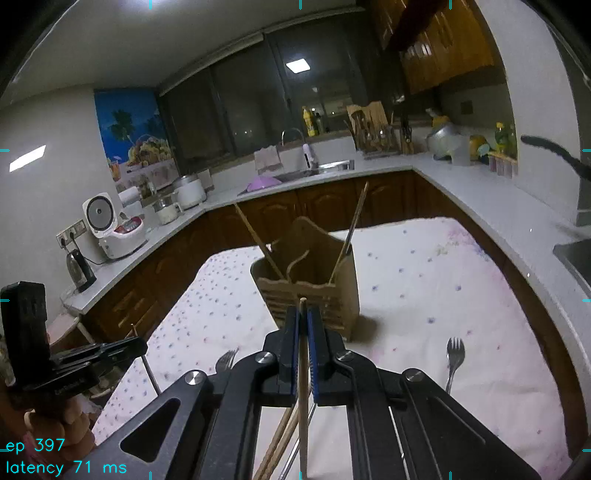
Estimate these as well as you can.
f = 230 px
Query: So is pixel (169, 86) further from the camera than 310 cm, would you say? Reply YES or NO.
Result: NO
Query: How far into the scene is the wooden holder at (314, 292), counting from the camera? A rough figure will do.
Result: 31 cm
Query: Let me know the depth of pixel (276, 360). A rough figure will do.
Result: 7 cm
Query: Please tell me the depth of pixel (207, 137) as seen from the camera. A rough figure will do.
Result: 198 cm
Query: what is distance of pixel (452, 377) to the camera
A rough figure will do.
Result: 22 cm
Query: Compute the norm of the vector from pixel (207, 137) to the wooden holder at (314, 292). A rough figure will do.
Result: 230 cm
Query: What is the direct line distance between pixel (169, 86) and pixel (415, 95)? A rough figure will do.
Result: 247 cm
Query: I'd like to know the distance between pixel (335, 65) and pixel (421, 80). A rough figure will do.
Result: 80 cm
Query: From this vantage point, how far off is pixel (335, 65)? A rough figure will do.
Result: 143 cm
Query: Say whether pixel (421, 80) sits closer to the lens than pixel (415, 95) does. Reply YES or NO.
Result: YES
